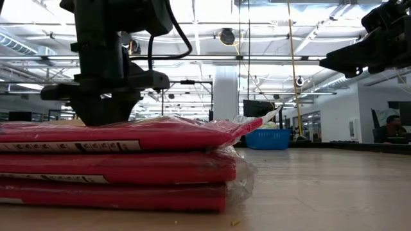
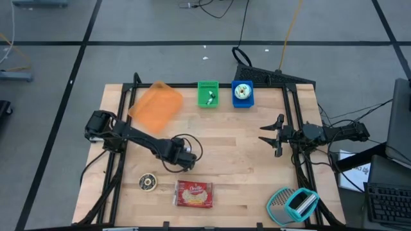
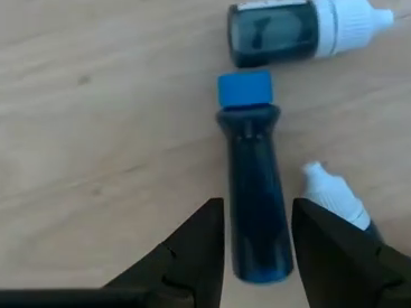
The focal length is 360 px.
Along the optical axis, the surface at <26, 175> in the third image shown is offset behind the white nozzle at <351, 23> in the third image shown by 2.7 centimeters.
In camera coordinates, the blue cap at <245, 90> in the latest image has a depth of 10.4 centimeters.
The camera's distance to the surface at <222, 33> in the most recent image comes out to 11.8 centimeters.
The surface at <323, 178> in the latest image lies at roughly 11.8 centimeters from the camera.
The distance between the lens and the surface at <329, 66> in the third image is 11.9 centimeters.
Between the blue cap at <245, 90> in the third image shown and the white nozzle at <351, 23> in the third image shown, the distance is 3.7 centimeters.
